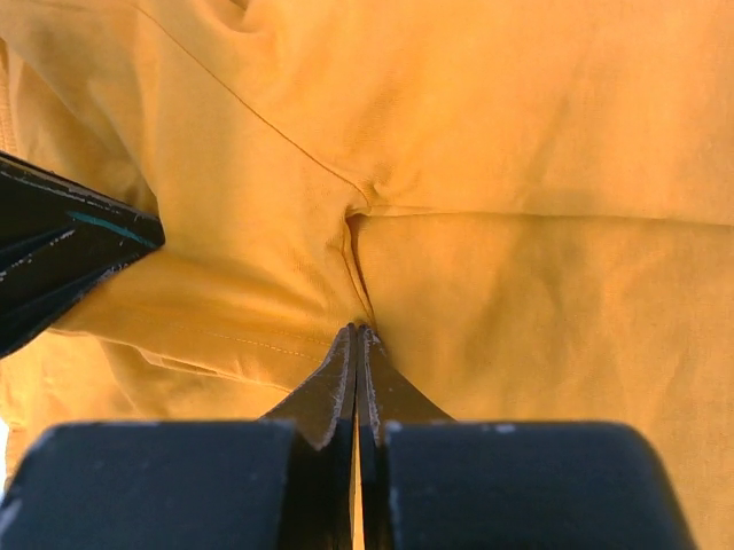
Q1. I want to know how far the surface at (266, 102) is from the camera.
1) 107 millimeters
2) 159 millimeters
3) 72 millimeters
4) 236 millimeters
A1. 2

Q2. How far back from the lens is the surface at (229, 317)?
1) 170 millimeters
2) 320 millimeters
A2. 1

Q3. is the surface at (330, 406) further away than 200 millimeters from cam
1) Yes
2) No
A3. 2

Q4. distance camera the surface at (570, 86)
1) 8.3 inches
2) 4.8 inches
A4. 2

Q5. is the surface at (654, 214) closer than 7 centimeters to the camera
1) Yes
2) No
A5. 2

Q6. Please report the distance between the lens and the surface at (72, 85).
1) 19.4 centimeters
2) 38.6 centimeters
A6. 1

